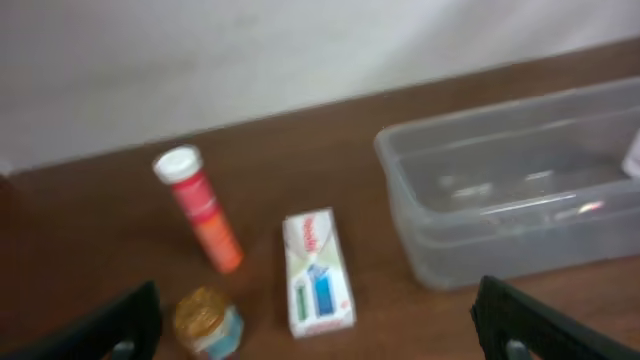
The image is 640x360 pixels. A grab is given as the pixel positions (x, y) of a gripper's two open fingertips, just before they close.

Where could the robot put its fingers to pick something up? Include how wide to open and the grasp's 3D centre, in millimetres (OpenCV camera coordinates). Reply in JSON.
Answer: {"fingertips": [[160, 201], [219, 173]], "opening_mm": 54, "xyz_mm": [-112, 6, 279]}

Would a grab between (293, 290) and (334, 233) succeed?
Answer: No

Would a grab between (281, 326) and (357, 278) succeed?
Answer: Yes

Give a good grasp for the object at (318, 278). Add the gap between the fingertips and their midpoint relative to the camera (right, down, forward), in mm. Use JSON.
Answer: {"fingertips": [[281, 280], [353, 264]], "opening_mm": 71, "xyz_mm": [-3, 87, 311]}

